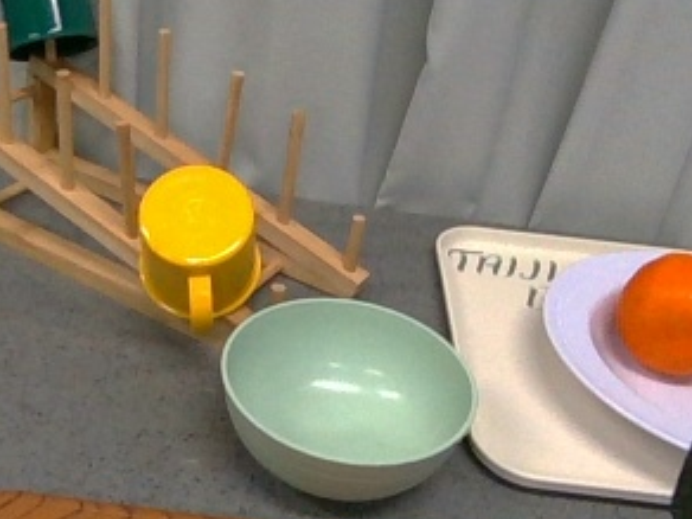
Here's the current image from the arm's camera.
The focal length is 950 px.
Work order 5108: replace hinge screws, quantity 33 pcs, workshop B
Can you tell how far the spot at (411, 368) is from the camera? Report lengths in m. Estimated at 0.558 m.
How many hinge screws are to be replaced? 33 pcs
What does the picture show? A yellow mug and a green mug on a wooden rack, beside a pale green bowl and a cream tray holding a lavender dish with an orange fruit, all in front of a grey curtain.
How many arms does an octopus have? An octopus has eight arms.
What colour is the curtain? Light grey
